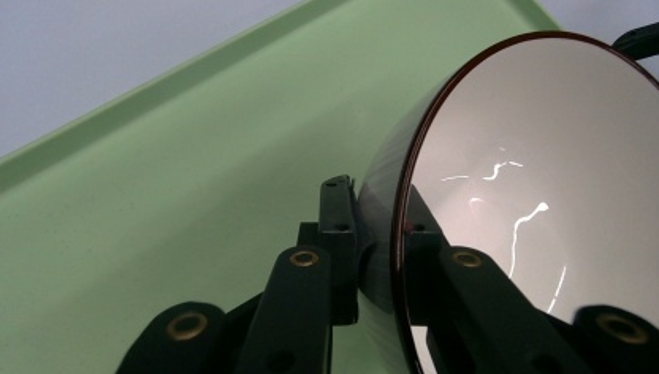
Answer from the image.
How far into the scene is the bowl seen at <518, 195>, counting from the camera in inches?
7.2 inches

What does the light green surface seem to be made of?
Probably plastic

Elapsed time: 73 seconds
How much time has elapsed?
73 seconds

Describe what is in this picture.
A dark robotic gripper holds the rim of a shiny bowl with a pale inside and a brown edge, over a light green tray.

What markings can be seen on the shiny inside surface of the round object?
Bright white streaks of reflected light

